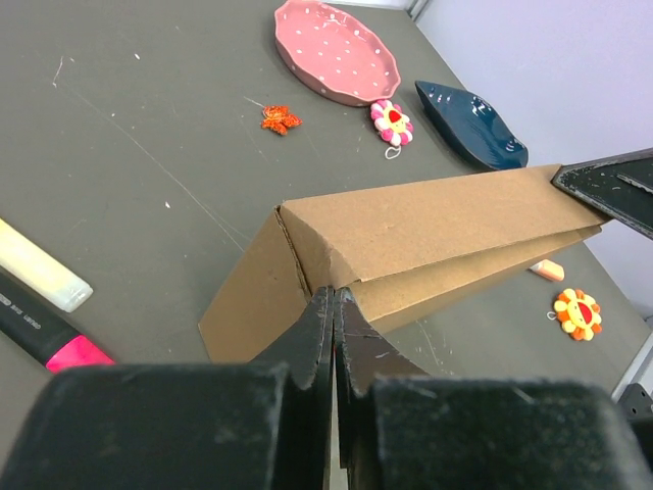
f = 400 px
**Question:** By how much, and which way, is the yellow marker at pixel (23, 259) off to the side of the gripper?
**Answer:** Left by 0.214 meters.

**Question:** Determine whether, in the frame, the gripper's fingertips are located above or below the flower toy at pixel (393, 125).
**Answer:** Below.

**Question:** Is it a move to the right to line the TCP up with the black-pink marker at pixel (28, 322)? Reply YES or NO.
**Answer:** NO.

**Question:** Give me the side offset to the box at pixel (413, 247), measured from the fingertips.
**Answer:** Right by 0.033 meters.

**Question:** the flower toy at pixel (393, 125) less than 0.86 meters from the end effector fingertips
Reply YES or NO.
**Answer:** YES.

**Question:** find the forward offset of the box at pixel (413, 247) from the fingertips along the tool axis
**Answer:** Approximately 0.026 meters.

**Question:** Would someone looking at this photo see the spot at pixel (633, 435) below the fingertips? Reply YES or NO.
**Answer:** YES.

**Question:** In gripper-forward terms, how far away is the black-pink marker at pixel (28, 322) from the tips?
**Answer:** Approximately 0.043 meters.

